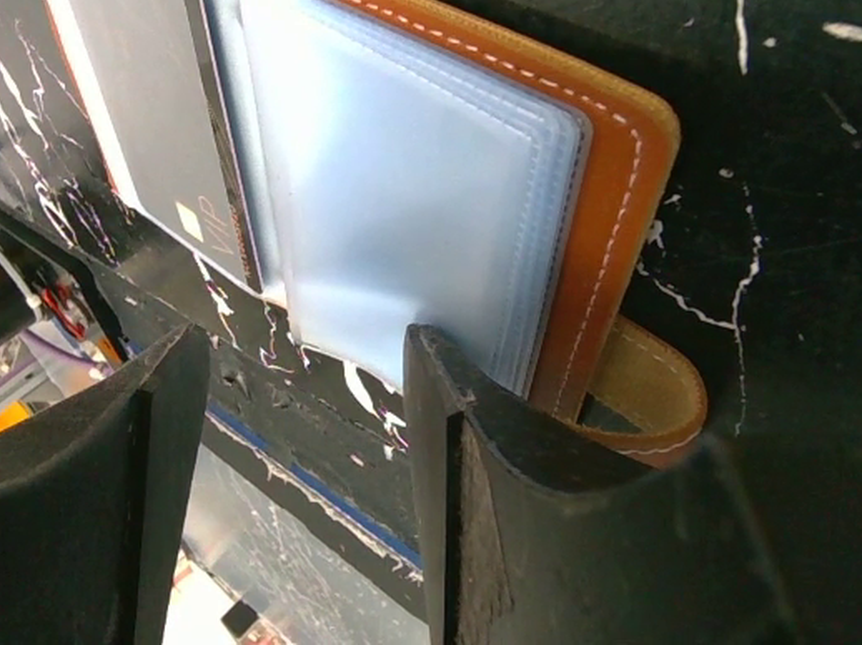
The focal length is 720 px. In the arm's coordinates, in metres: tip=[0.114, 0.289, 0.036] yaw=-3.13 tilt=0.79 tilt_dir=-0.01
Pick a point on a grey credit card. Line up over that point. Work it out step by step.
Grey credit card: pixel (133, 0)
Going straight down, the gripper lands at: (350, 298)
Error right in the image ≈ -0.057 m
Error up in the image ≈ 0.048 m
Image right, in the arm's axes = (cos(yaw), sin(yaw)) = (cos(-3.13), sin(-3.13)) = (-1.000, -0.012)
Image up, in the arm's axes = (-sin(yaw), cos(yaw)) = (0.012, -1.000)
Move = error right * image right + error up * image up = -0.057 * (-1.000, -0.012) + 0.048 * (0.012, -1.000) = (0.058, -0.047) m
Target = tip + move = (0.114, 0.289) + (0.058, -0.047) = (0.172, 0.242) m
Distance to move = sqrt(0.058^2 + (-0.047)^2) = 0.075 m
Lined up to begin with (within 0.02 m)? 0.075 >= 0.02, so no
